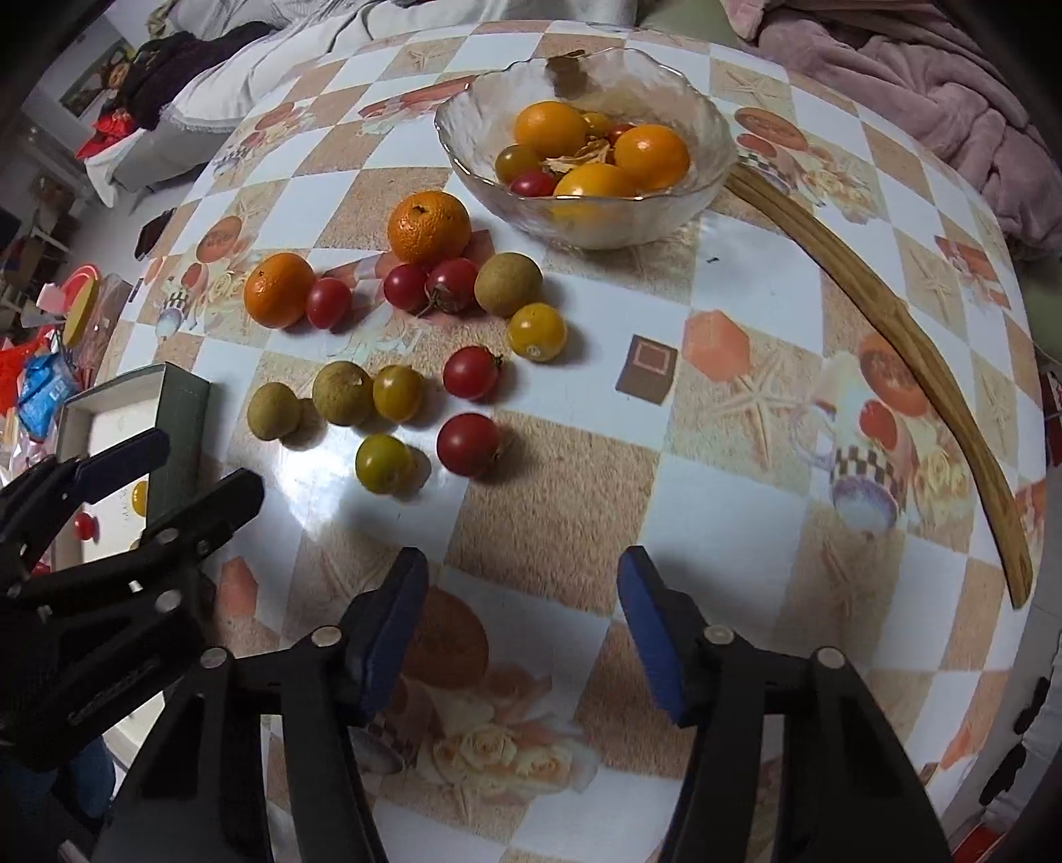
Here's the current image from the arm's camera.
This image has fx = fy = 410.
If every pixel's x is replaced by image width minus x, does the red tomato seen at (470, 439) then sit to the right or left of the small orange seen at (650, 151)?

right

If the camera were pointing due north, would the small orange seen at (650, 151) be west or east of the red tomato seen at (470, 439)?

east

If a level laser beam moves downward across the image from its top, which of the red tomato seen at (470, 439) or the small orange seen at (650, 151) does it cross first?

the small orange

